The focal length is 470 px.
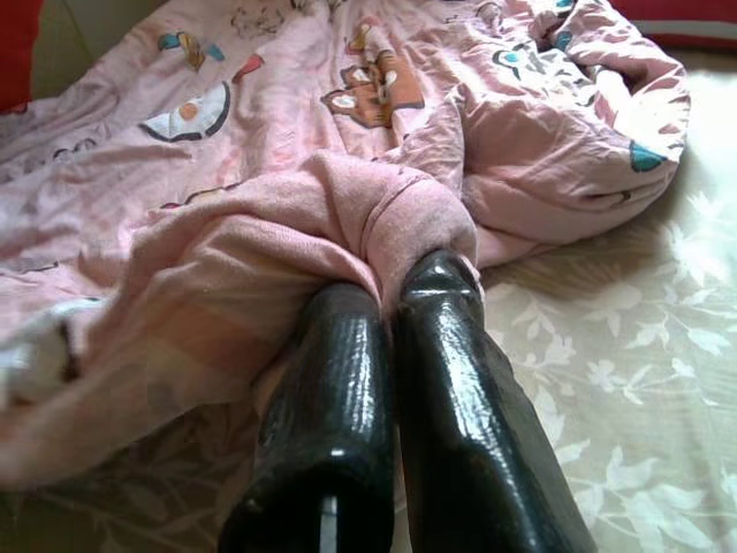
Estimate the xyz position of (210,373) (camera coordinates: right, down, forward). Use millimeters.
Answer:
(-37, 24, 106)

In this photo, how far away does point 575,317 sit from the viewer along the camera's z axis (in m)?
0.414

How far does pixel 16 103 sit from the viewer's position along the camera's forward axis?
66.8cm

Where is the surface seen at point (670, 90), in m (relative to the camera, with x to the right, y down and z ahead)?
(0.382, -0.226, 0.576)

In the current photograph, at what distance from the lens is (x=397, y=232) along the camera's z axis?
0.301 ft

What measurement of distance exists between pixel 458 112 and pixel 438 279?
1.322 feet

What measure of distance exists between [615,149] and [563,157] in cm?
5.0

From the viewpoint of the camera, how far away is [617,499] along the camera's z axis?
308 mm

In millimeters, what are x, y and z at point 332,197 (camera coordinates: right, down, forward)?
(-8, -16, 103)

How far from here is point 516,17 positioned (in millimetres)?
838

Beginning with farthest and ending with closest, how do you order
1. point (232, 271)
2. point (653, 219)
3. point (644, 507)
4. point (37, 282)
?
1. point (653, 219)
2. point (37, 282)
3. point (644, 507)
4. point (232, 271)

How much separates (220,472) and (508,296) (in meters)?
0.285

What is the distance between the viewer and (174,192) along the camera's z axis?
53.7cm

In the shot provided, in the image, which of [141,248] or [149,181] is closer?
[141,248]

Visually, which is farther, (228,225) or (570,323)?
(570,323)

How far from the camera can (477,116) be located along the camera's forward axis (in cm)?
44.3

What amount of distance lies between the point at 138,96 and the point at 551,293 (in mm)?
626

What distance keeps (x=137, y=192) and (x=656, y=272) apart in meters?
0.565

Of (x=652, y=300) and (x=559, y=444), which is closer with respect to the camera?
(x=559, y=444)

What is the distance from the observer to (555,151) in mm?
426

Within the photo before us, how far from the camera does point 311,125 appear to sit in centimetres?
63.3

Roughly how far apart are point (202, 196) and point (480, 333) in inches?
20.31

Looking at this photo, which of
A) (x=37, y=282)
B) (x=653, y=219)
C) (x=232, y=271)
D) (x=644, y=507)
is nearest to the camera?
(x=232, y=271)
